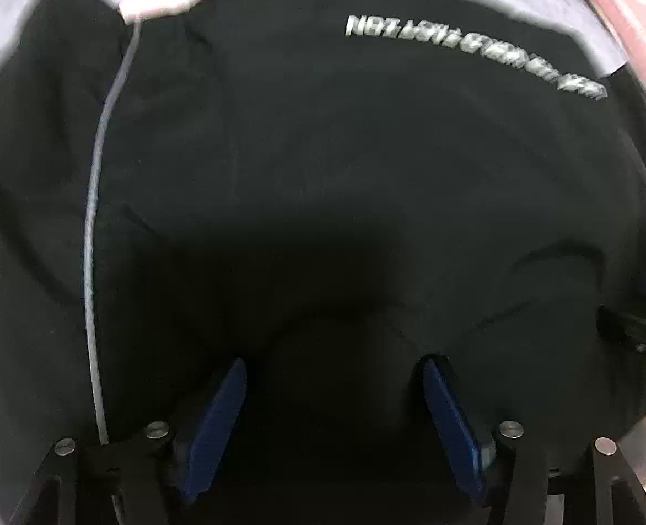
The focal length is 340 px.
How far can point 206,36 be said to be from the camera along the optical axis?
13.3 centimetres

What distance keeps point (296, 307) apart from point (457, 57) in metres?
0.14

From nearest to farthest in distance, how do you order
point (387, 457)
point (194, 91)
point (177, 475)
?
point (177, 475) → point (387, 457) → point (194, 91)

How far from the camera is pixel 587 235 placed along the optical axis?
0.13 meters

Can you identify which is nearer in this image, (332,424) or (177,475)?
(177,475)

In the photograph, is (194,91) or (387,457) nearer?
(387,457)

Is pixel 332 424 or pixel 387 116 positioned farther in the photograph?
pixel 387 116

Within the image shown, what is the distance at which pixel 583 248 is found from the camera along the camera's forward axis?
0.426 feet

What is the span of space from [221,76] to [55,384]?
5.63 inches

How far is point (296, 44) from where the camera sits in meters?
0.13

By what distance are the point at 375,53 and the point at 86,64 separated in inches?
5.89

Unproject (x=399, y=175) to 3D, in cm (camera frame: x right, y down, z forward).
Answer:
(2.9, -3.3, 12.5)

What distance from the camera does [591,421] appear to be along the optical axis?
116 mm

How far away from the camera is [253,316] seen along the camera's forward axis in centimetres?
11.4

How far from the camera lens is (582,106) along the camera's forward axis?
0.14m

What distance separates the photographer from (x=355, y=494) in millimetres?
102

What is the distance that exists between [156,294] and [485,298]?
12.5cm

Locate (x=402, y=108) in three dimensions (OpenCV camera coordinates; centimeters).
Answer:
(3.2, -6.4, 13.0)

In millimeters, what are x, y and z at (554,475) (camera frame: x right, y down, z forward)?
(57, 53, 58)

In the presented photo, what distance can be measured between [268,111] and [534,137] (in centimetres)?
12.4

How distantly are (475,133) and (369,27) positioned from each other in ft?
0.24

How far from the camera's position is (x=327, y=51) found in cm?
13.2

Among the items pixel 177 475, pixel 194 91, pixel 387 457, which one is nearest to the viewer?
pixel 177 475
